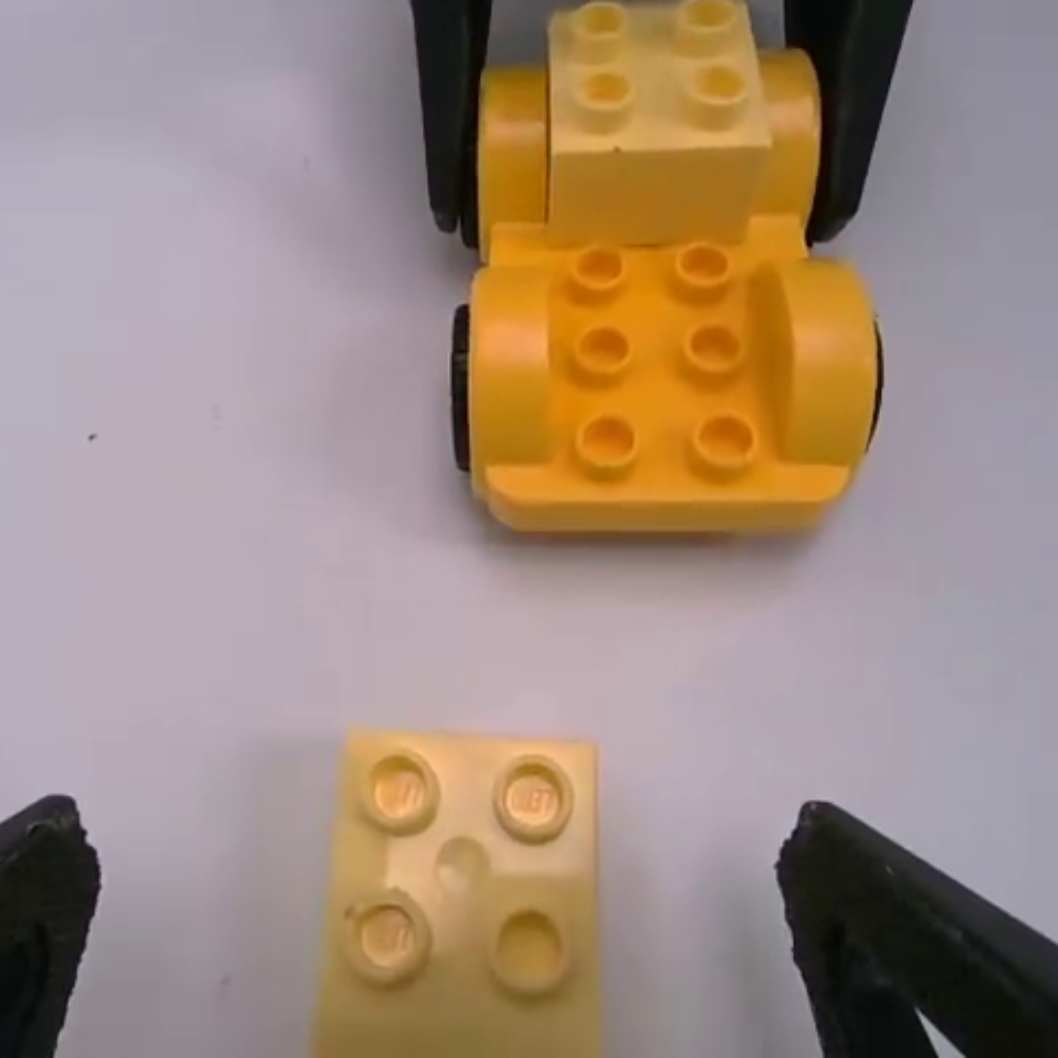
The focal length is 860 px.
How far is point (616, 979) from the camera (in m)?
0.112
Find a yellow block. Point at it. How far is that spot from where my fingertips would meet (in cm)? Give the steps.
Where the fingertips would meet: pixel (433, 849), depth ≈ 9.5 cm
Yellow block: pixel (461, 902), depth ≈ 9.8 cm
Forward = object depth − fingertip depth = 9.8 − 9.5 = 0.3 cm
Right of the fingertips ≈ 0.3 cm
Down from the fingertips ≈ 0.7 cm
Distance = √(forward² + right² + down²) = √(0.3² + 0.3² + 0.7²) = 0.8 cm
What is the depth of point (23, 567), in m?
0.147
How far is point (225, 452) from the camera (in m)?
0.154
